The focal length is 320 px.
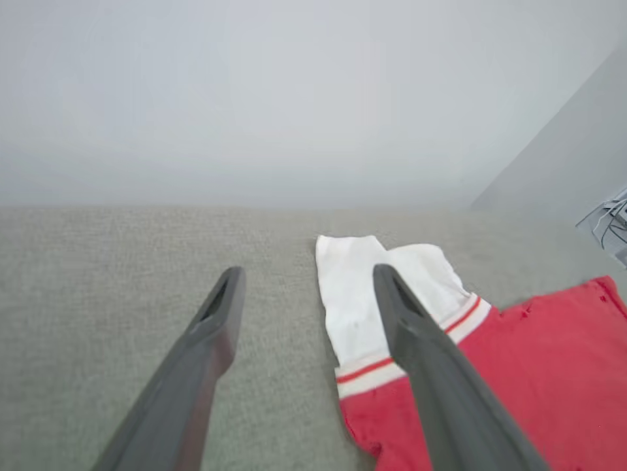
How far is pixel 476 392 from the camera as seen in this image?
0.062 metres

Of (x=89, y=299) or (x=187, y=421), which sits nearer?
(x=187, y=421)

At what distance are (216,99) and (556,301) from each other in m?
0.427

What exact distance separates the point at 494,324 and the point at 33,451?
1.098 feet

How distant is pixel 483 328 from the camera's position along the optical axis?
293 mm

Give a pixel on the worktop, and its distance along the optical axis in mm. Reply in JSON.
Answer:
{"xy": [27, 295], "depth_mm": 193}

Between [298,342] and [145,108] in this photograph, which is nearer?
[298,342]

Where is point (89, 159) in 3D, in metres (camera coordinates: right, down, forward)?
(-0.243, -0.083, 0.342)

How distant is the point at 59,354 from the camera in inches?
6.94

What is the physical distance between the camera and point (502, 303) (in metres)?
0.323

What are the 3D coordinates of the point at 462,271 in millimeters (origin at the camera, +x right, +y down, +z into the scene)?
(155, 37, 337)

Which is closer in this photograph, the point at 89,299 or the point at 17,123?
the point at 89,299

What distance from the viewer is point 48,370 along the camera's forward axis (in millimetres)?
169

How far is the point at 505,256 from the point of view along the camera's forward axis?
1.270 feet

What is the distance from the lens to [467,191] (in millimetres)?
621

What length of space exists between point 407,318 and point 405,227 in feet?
0.975

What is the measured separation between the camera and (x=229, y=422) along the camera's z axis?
0.177 metres

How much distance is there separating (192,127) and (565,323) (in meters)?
0.445
